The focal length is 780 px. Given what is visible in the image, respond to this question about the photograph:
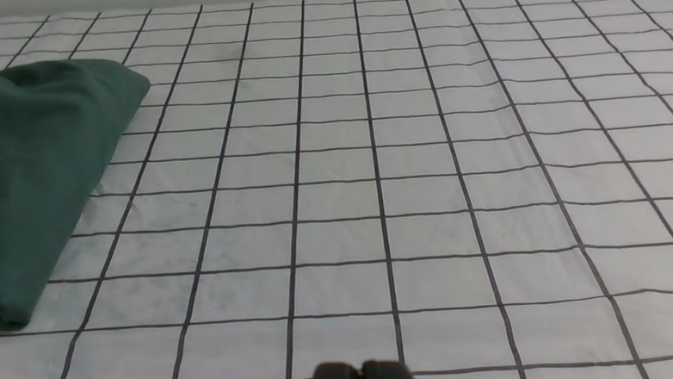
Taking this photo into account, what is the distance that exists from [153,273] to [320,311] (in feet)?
0.305

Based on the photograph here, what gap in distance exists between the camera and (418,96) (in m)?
0.566

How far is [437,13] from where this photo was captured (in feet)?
2.340

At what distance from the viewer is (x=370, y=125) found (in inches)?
20.93

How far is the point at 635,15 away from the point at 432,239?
0.376 meters

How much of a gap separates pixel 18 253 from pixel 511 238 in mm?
247

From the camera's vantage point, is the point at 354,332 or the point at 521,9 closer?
the point at 354,332

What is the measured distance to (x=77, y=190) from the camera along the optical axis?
436 mm

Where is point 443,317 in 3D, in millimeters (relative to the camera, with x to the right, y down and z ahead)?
(50, 59, 359)

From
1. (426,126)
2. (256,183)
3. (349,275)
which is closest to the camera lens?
(349,275)

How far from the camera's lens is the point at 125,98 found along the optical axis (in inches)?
20.42

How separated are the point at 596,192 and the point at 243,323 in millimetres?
214

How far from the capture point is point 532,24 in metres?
0.673

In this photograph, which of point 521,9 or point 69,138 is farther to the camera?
point 521,9

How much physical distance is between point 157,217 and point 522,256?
204mm

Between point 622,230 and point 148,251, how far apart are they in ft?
0.823

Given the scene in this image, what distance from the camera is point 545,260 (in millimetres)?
391

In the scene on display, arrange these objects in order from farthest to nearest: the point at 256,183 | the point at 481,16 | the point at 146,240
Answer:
the point at 481,16 → the point at 256,183 → the point at 146,240

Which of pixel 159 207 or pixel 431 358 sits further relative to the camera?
pixel 159 207

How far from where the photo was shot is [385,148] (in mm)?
501

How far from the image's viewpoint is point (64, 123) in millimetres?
454

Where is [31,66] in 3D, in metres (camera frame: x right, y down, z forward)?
(-0.191, -0.077, 0.493)

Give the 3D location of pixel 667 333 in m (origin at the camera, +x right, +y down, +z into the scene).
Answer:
(0.145, 0.063, 0.342)
